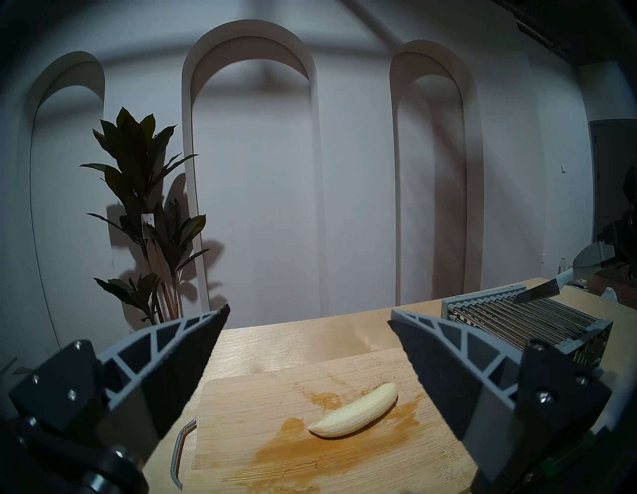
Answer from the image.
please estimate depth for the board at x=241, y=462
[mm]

The z-distance from the camera to the board at x=241, y=462 is 221 millimetres.

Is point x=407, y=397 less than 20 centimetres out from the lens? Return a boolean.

False

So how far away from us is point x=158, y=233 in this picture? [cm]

From the viewpoint of this photo, point x=158, y=233 is 119.0 centimetres away.

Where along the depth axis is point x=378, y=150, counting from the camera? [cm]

In this image, the depth of point x=378, y=150 is roughly 153.5 centimetres.

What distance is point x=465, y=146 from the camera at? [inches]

Along the camera's viewing axis, point x=465, y=146 is 74.4 inches out.

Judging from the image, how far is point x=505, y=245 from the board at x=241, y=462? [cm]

The segment joining point x=505, y=245 and the board at x=241, y=462 has a length of 240.8 centimetres.

